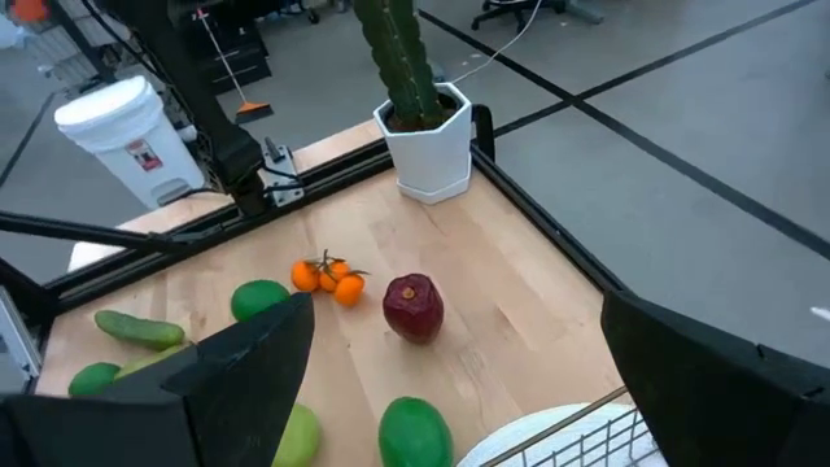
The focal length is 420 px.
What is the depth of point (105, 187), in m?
2.596
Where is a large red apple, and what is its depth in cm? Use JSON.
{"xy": [413, 304], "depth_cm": 45.3}
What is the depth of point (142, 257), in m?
0.701
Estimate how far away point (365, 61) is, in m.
3.136
